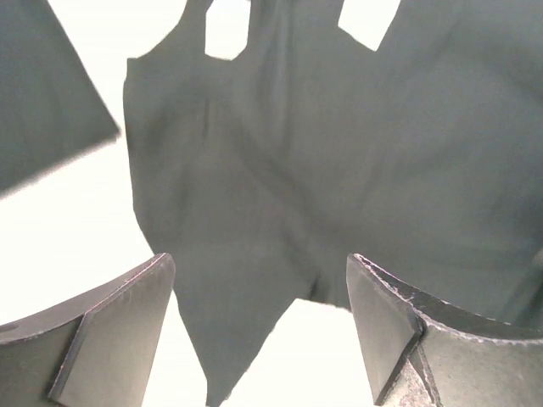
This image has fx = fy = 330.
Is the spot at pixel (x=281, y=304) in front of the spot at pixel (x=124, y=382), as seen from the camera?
no
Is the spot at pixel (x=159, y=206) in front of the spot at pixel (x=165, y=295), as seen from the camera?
no
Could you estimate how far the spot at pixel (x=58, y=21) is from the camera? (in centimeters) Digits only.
26.6
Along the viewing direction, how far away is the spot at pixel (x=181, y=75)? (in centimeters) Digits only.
28.4
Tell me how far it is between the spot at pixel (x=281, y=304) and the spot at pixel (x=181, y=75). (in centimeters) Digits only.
22.1
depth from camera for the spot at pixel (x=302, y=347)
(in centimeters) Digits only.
30.2
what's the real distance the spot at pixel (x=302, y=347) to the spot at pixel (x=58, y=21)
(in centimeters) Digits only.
34.6
